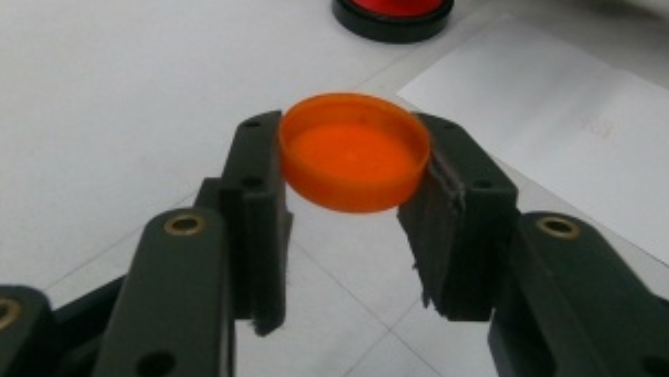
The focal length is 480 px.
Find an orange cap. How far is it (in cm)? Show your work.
Position in the image: (355, 151)
Opposite edges: (282, 153), (430, 153)
Span in the image = 430 - 282 = 148 px
Physical span ≈ 3.2 cm
Depth = focal length × physical span / span in the image = 480 × 3.2 / 148 = 10.4 cm
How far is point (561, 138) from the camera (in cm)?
22.4
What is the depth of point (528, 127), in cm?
22.8
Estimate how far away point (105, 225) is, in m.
0.184
